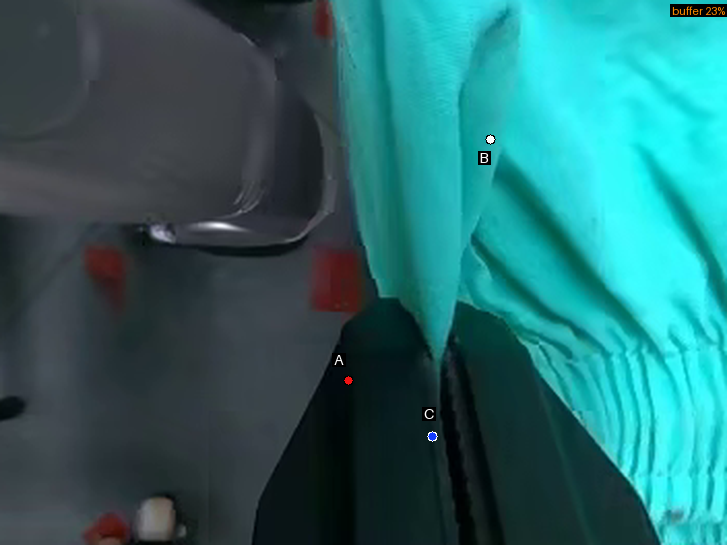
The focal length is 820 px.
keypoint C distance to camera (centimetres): 7.2
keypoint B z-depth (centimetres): 9.0
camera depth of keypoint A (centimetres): 7.7
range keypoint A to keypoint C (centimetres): 1.0
